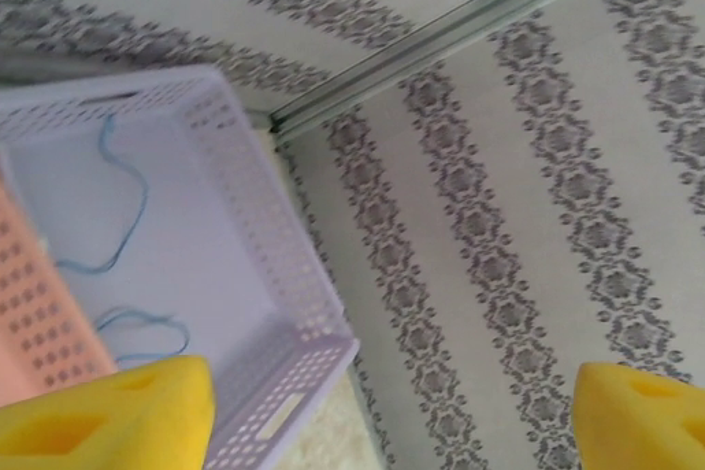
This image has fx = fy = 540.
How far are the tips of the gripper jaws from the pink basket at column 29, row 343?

~0.375 m

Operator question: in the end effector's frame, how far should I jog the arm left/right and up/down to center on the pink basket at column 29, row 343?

0.250 m to the left, 0.184 m down

